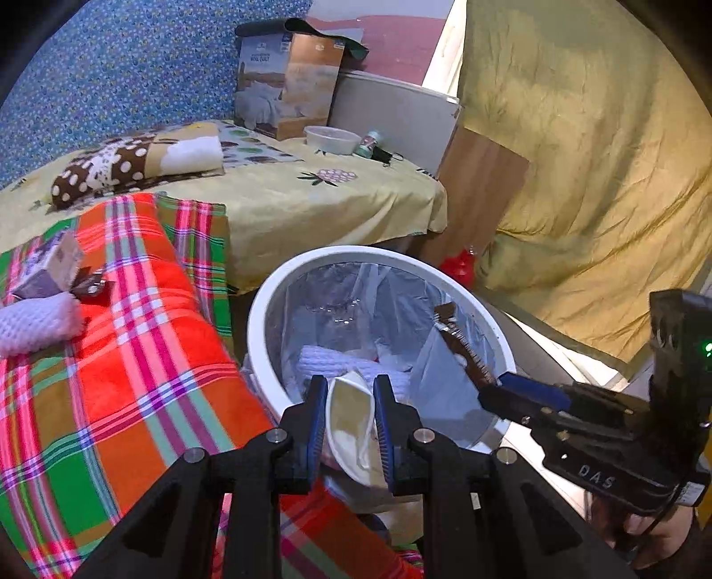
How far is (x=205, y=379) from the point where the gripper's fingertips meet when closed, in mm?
91

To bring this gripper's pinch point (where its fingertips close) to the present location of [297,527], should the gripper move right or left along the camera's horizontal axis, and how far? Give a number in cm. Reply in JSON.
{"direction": "left", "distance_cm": 2.8}

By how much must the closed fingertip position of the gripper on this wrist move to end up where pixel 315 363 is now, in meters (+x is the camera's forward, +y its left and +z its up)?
(0.112, 0.034, -0.011)

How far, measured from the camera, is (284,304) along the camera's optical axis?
247 mm

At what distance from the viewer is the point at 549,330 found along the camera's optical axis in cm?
91.3

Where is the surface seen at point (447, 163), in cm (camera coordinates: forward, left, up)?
(86.6, -34.5, 55.1)

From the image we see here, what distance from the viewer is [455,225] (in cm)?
95.5

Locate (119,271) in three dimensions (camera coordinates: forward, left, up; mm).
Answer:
(167, 199, 35)

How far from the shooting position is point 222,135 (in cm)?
84.3

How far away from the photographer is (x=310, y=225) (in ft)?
1.913

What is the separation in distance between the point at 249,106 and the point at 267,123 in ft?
0.567

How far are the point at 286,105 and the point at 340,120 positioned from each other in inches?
12.49

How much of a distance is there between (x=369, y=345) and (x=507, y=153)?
831 mm

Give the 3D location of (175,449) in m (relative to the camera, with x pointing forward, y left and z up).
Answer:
(0.112, 0.096, -0.074)

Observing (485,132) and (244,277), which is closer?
(244,277)

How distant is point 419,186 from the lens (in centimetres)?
80.7

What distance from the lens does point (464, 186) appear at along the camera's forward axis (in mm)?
865

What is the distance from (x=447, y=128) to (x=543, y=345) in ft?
3.080

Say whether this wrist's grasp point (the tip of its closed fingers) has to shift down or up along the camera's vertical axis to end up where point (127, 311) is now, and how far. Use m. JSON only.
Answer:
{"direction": "up", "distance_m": 0.035}

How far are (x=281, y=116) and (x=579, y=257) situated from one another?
126.4cm

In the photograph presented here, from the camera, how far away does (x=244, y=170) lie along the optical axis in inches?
23.70

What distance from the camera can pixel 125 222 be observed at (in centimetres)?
21.7

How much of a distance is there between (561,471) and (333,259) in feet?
0.863

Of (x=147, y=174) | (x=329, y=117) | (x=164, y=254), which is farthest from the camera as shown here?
(x=329, y=117)

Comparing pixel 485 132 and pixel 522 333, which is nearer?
pixel 485 132

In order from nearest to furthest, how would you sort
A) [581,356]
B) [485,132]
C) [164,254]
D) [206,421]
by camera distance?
[206,421] → [164,254] → [485,132] → [581,356]

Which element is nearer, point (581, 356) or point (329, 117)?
point (581, 356)
